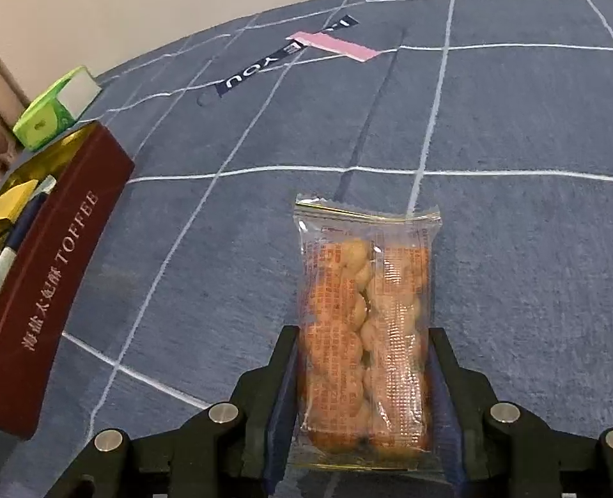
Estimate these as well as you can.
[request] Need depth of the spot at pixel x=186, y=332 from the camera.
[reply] Roughly 17.1 cm
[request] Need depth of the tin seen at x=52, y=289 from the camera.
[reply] Roughly 21.2 cm
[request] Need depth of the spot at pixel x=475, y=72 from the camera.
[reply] Roughly 20.3 cm
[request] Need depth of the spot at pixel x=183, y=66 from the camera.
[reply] Roughly 41.3 cm
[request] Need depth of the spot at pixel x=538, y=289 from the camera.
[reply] Roughly 11.9 cm
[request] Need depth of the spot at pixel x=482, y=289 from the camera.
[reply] Roughly 12.8 cm
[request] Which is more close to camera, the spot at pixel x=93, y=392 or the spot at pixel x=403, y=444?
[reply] The spot at pixel x=403, y=444
